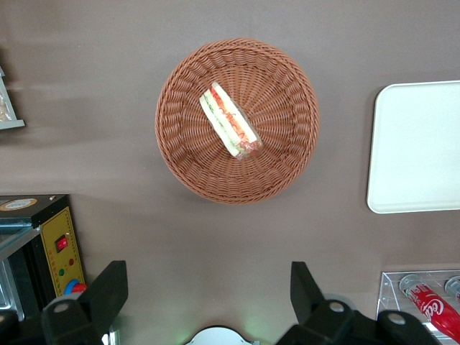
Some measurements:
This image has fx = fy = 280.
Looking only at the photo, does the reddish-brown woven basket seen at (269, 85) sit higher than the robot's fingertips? Yes
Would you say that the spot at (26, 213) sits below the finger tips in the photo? No
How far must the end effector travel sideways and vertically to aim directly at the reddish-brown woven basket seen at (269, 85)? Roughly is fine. Right 3 inches / up 6 inches
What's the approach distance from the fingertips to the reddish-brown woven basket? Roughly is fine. Roughly 15 inches
